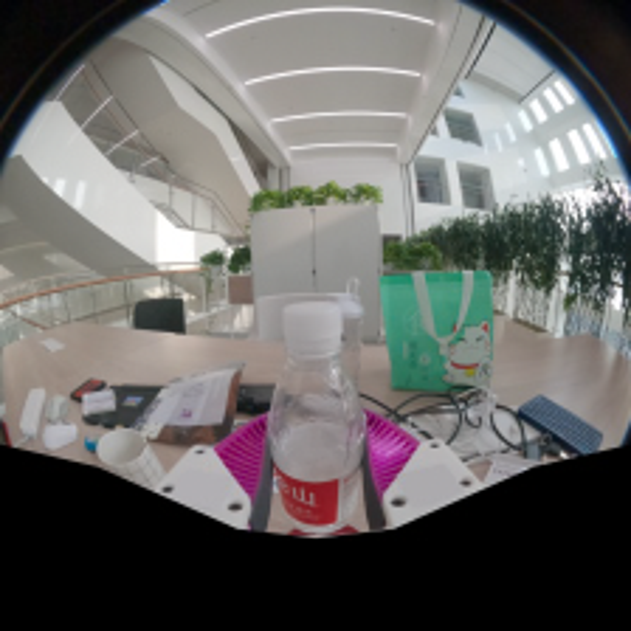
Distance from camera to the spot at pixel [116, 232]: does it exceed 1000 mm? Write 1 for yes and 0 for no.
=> 1
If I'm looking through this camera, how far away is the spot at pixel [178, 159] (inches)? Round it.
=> approx. 156 in
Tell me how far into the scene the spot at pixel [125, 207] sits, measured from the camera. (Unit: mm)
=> approx. 2651 mm
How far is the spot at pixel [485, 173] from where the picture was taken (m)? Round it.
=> approx. 4.35 m
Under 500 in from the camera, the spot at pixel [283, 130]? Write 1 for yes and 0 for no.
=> 1
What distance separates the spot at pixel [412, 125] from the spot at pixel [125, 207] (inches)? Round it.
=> approx. 231 in
